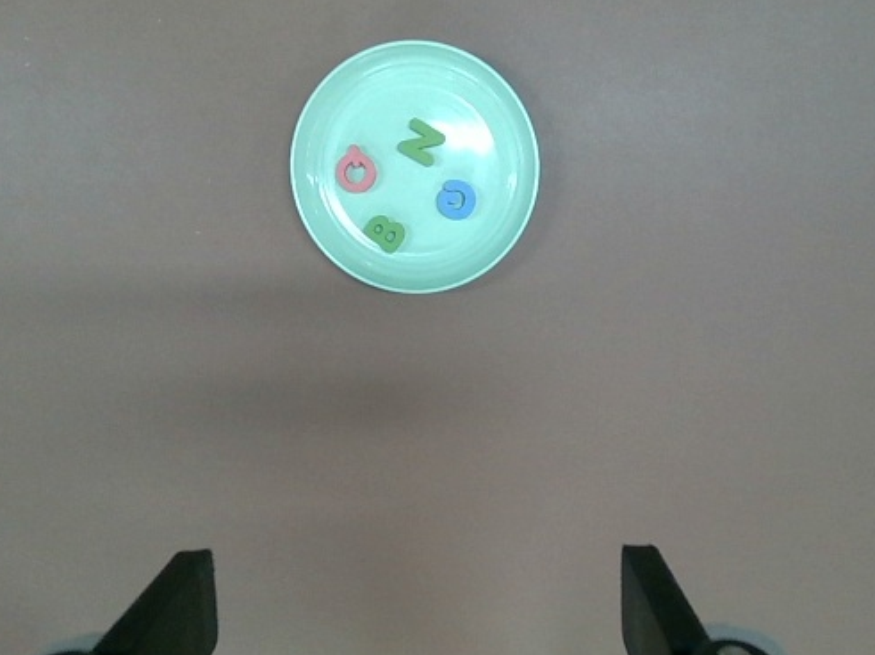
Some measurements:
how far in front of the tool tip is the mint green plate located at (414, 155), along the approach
42.2 centimeters.
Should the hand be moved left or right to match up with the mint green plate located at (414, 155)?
Left.
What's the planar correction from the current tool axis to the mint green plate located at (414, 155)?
2.6 centimeters left / 13.8 centimeters up.
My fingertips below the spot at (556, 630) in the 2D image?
No.
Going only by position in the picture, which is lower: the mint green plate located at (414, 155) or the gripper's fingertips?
The gripper's fingertips.
